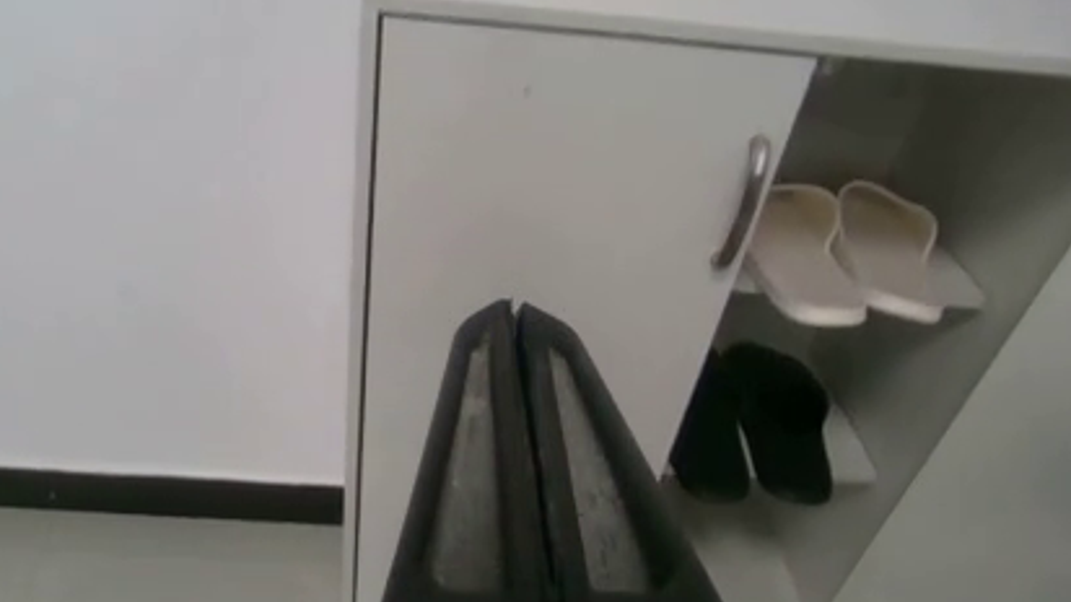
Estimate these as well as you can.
When rendering a z-buffer whose values increase with distance from the camera, which has the larger value, the black slipper at [779, 395] or the slim metal handle?
The black slipper

A hand sweeping in sideways from the right side of the frame would come level with which one first, the slim metal handle or the white slipper at [890, 229]?
The white slipper

Which direction, as seen by the camera, would carry the slim metal handle toward the white slipper at [890, 229] rather than away from it: left or right?
Right

